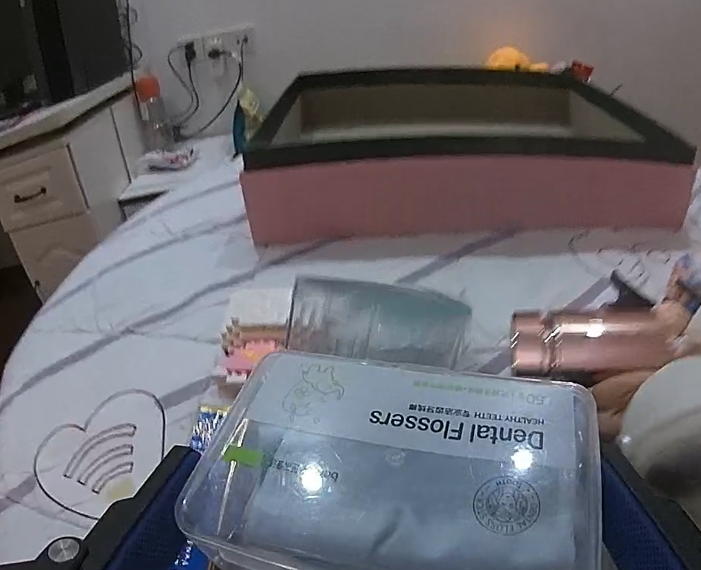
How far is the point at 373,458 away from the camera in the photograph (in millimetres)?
90

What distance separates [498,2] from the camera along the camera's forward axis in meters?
1.178

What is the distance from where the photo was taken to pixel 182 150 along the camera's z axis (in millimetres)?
1327

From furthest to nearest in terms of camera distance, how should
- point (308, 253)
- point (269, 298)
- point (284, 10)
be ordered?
point (284, 10)
point (308, 253)
point (269, 298)

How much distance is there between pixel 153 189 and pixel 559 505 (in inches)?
48.10

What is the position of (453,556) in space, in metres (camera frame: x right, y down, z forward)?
(0.018, 0.048, 0.072)

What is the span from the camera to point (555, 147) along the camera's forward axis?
23.1 centimetres

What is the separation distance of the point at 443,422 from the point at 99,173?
119.0 centimetres

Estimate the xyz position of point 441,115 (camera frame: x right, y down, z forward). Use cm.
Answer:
(8.6, -16.5, 43.1)

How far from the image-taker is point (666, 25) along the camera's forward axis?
1149 millimetres

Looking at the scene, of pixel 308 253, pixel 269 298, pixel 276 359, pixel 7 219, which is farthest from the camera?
pixel 7 219

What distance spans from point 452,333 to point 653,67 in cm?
166.4

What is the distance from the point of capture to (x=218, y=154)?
1.268 meters

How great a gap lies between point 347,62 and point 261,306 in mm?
1305

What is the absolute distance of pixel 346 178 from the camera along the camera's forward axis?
0.247 m

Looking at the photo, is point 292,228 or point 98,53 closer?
point 292,228

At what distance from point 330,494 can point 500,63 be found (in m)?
1.331

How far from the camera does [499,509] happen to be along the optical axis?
7.8cm

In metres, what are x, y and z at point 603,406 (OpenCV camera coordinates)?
(0.071, 0.034, 0.116)

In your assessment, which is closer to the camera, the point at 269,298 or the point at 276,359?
the point at 276,359

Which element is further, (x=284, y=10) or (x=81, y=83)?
(x=284, y=10)

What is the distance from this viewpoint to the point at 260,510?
84 millimetres

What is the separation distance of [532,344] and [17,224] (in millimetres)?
1257
